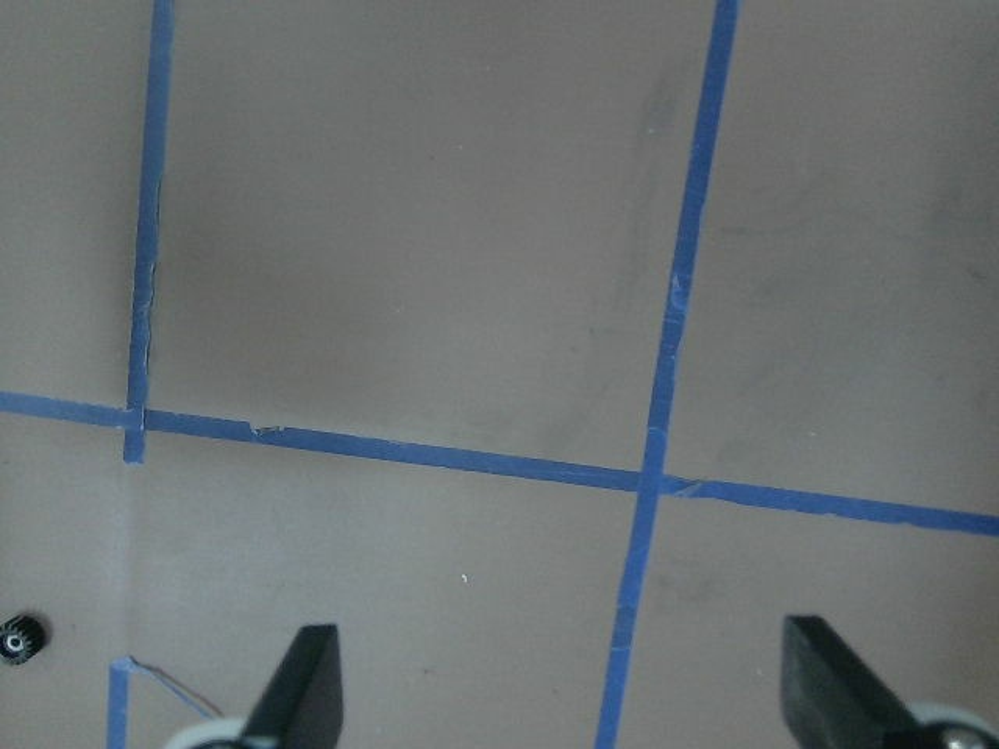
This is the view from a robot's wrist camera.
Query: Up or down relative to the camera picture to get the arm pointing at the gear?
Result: Shift down, then it points at the gear.
